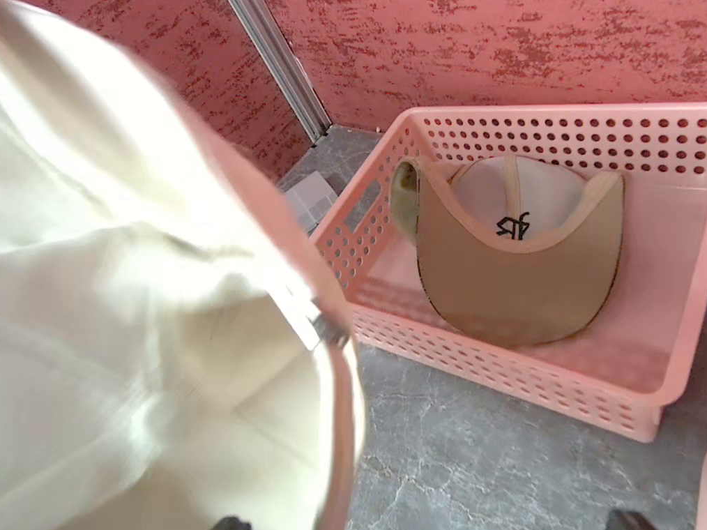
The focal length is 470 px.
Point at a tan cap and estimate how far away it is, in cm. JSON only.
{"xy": [517, 279], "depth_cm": 40.9}
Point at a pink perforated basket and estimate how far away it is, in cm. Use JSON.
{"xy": [642, 358], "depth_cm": 35.7}
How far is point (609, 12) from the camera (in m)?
0.39
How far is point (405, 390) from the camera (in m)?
0.42
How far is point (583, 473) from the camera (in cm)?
32.9
